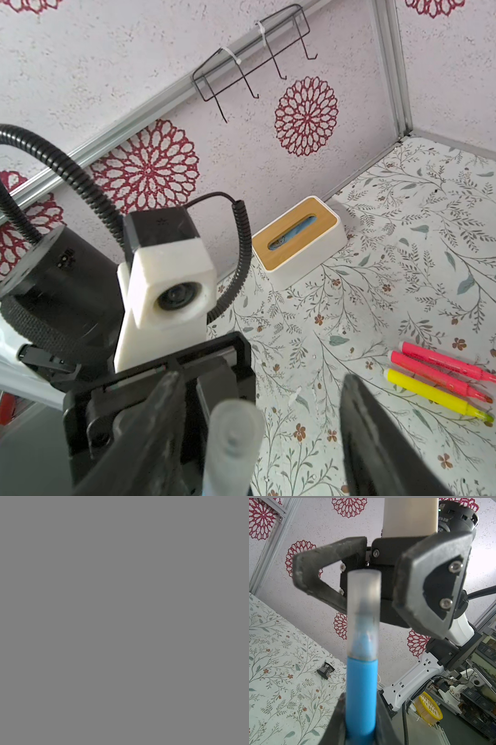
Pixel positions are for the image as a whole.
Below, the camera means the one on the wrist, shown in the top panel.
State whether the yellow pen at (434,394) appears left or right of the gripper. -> right
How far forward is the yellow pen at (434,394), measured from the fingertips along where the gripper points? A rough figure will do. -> 7 in
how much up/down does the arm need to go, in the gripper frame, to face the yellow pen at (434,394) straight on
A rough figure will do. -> down: 11 in
